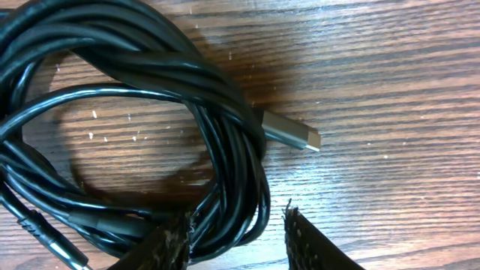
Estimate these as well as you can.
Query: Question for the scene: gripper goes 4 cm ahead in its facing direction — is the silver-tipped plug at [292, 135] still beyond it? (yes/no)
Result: No
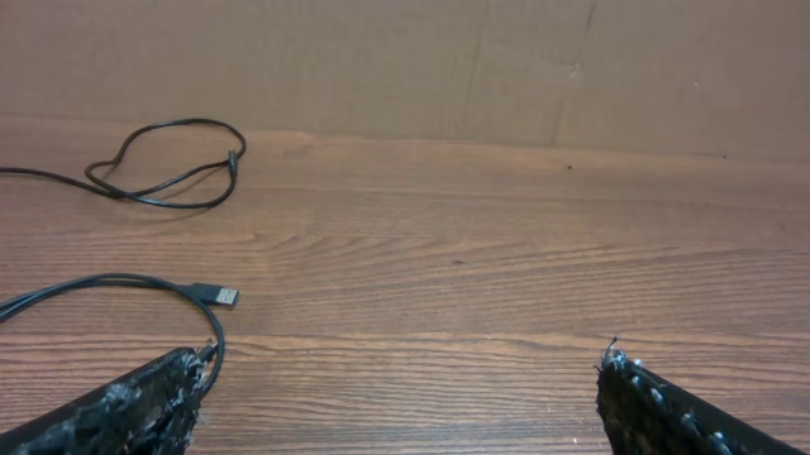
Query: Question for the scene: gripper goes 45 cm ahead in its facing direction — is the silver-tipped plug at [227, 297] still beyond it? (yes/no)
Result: No
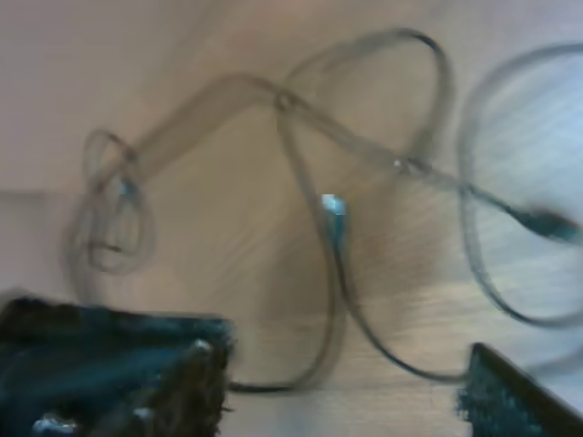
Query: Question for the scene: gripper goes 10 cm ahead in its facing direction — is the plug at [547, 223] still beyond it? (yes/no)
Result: Yes
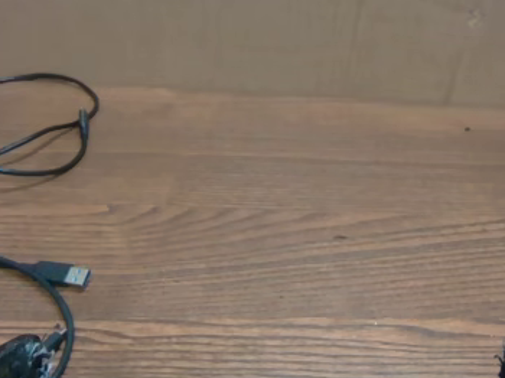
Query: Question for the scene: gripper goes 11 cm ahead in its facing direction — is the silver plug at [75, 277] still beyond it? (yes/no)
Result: Yes
